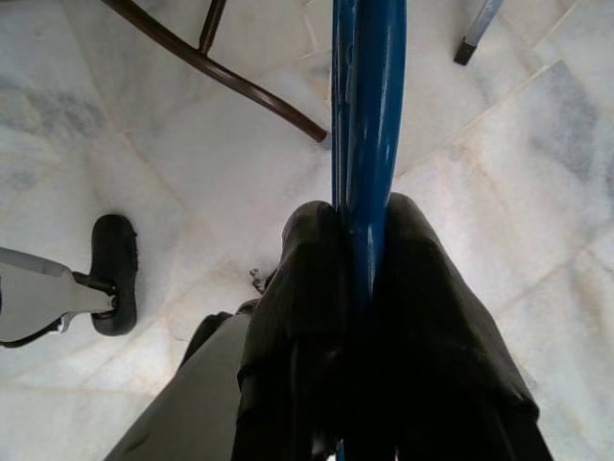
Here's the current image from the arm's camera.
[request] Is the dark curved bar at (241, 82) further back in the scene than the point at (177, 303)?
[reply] no
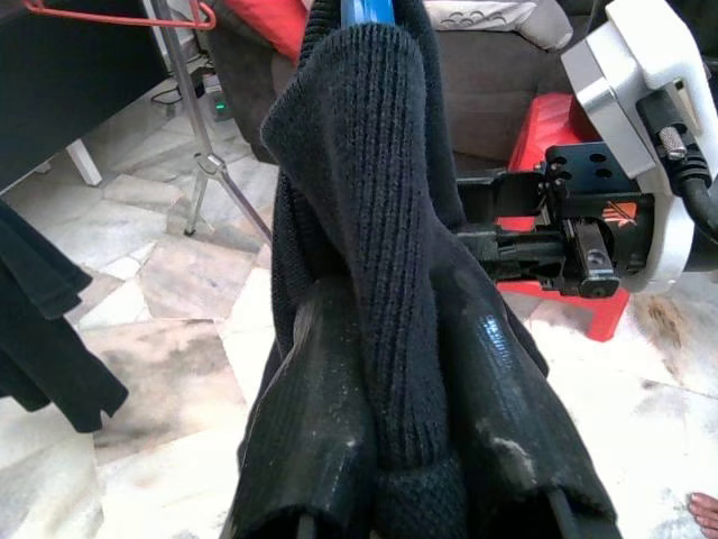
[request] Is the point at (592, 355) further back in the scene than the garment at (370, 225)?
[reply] yes
